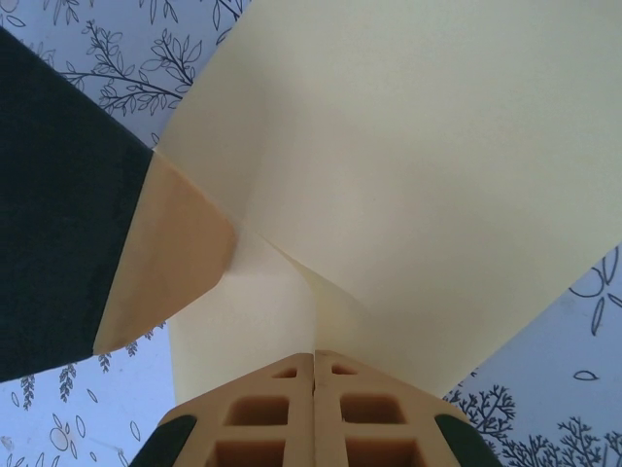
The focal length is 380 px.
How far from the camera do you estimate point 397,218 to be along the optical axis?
0.088m

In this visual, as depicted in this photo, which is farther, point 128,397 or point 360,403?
point 128,397

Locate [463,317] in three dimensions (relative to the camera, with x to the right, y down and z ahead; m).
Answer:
(0.033, 0.019, 0.084)

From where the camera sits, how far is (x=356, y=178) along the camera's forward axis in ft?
0.297

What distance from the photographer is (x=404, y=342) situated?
89mm

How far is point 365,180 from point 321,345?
42 mm

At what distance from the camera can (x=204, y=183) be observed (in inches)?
4.07

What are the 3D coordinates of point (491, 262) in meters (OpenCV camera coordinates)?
(0.039, 0.006, 0.082)

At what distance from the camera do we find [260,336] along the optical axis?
0.100 meters

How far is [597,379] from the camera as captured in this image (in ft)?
0.252

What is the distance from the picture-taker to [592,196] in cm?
7.6

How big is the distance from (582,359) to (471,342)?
0.021 metres

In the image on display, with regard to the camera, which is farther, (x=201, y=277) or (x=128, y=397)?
(x=128, y=397)

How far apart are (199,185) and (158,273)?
0.040 m

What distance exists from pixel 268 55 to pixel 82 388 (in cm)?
11.5

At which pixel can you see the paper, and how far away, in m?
[428, 165], 0.085 m

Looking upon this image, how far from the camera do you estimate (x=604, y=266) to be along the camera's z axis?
7.6cm
